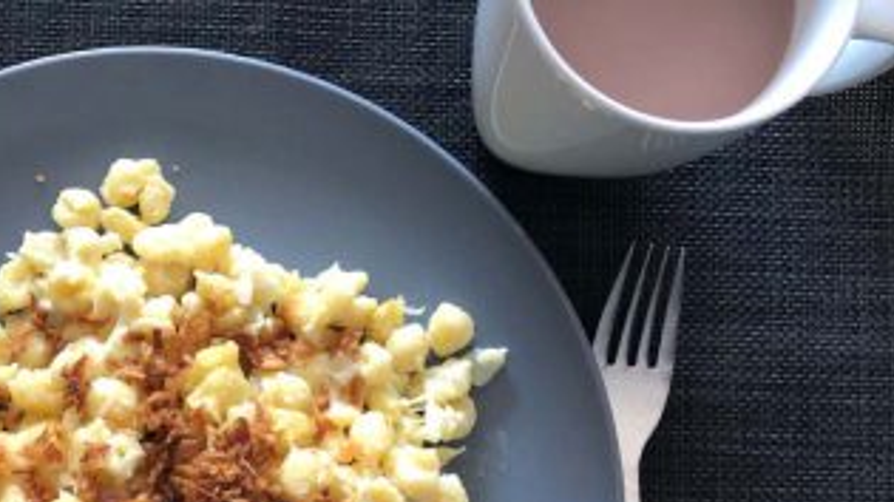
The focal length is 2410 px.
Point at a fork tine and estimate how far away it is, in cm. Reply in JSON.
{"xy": [671, 319], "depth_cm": 73.6}
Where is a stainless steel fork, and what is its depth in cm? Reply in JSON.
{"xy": [634, 429], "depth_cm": 73.4}
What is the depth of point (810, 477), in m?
0.751
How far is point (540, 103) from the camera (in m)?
0.679
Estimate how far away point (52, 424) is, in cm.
68.2
